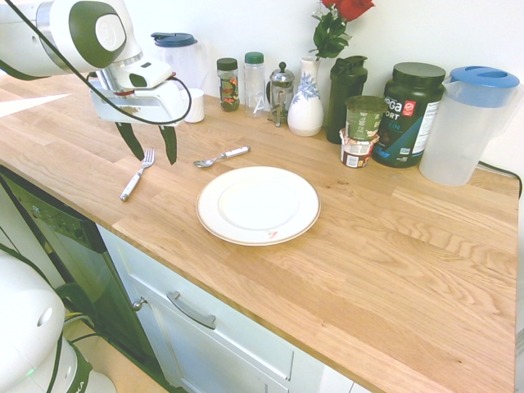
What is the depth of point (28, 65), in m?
0.459
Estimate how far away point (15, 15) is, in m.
0.434
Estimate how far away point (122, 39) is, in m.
0.486
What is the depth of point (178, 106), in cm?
59.1
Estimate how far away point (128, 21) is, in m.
0.532
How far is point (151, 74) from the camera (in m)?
0.543
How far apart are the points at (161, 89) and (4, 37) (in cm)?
21.5
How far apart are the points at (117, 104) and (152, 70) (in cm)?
12.0
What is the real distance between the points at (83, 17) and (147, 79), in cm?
12.9
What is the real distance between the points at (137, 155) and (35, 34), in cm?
30.3
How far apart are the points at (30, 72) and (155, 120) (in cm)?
19.9
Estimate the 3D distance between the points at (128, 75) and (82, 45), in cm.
11.4
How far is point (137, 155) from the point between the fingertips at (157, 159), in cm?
4.6
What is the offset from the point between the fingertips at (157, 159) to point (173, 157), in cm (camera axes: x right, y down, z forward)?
4.3, 0.0, -2.6
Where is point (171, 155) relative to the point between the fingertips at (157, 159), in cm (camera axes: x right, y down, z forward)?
4.1, -0.3, -3.6
